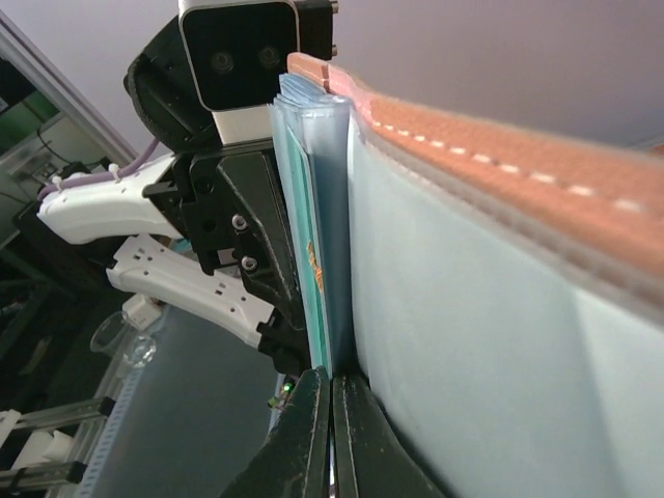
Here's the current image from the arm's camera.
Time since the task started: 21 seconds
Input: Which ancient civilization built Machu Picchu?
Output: The Inca
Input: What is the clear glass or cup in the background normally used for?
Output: Holding drinks
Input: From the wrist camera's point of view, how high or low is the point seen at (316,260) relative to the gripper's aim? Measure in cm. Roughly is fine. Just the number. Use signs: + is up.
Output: 3
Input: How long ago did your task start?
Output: 21 seconds
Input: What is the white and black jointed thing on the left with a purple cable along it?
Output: It is a robot arm.
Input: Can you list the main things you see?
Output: Robot arms, black gripper fingers, a pale item with stitched orange trim, a clear cup
